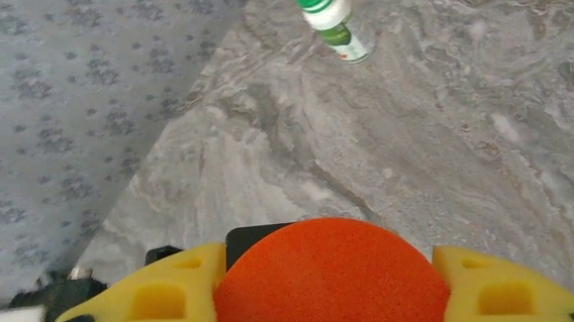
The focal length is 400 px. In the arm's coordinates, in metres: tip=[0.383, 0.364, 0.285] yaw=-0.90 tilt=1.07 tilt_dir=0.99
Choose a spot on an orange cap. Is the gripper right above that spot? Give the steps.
Orange cap: pixel (332, 270)
Spot straight below the gripper: (329, 267)
Error right in the picture ≈ 0.010 m
Error up in the picture ≈ -0.004 m
Picture right, in the arm's axes = (cos(yaw), sin(yaw)) = (cos(-0.90), sin(-0.90)) = (0.622, -0.783)
Picture up, in the arm's axes = (-sin(yaw), cos(yaw)) = (0.783, 0.622)
Move = error right × picture right + error up × picture up = 0.010 × (0.622, -0.783) + (-0.004) × (0.783, 0.622) = (0.003, -0.010) m
Target = tip + move = (0.383, 0.364) + (0.003, -0.010) = (0.386, 0.354) m
Length of the move = √(0.003² + (-0.010)²) = 0.010 m
Lined up (within 0.02 m)? 0.010 < 0.02, so yes
